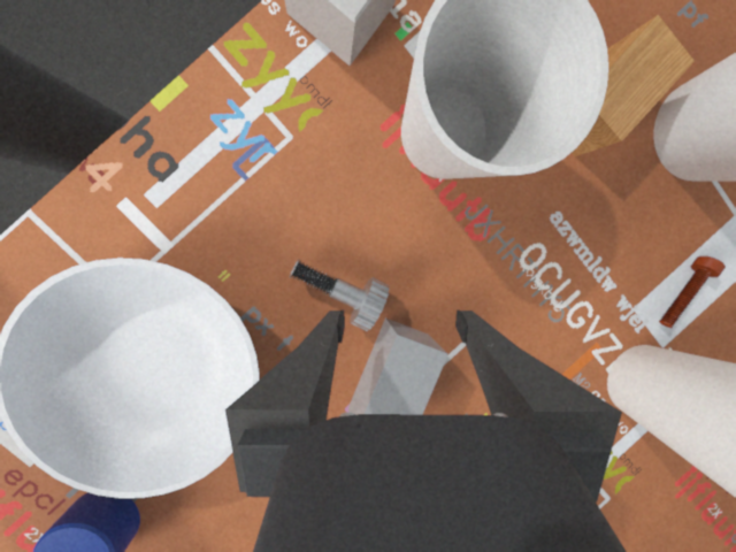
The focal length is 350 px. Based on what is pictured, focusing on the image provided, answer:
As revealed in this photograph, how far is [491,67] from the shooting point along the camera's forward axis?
17.6 cm

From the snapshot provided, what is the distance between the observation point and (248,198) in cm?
19.9

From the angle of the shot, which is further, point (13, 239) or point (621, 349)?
point (621, 349)

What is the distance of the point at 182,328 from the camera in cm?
19.9

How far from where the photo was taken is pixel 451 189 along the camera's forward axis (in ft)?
0.69

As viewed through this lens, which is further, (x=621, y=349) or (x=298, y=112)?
(x=621, y=349)

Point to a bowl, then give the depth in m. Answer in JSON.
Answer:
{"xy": [123, 377], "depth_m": 0.198}

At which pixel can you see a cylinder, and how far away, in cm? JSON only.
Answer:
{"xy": [92, 526], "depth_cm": 18.3}

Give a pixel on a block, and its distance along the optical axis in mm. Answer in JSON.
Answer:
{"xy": [398, 372], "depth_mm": 180}

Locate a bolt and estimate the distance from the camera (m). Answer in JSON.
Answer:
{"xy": [347, 293], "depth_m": 0.191}

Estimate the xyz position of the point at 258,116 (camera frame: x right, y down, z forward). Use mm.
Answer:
(-61, -88, 195)

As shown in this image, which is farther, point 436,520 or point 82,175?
point 82,175

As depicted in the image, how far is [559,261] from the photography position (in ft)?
0.73

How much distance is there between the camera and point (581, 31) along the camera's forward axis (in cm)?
13.5

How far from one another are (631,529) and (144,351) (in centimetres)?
34.8

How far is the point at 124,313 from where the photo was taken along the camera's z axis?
0.19 m

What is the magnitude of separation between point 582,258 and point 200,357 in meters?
0.24

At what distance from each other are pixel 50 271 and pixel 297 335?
0.14m

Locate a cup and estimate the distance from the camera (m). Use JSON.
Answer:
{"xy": [503, 86], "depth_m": 0.181}

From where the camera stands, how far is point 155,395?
0.20 metres

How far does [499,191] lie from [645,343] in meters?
0.14

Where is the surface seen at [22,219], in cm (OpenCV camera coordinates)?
(-18.4, -3.0, 18.8)
